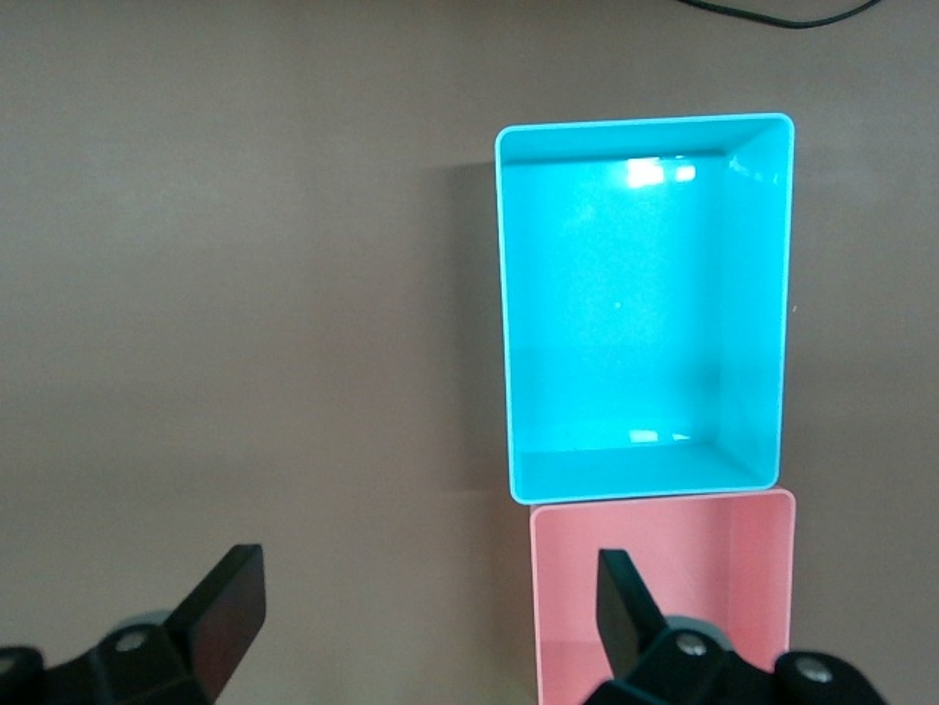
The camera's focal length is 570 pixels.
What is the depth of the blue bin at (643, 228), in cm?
51.1
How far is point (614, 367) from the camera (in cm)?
58.2
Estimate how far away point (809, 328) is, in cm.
57.9
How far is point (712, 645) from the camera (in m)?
0.103
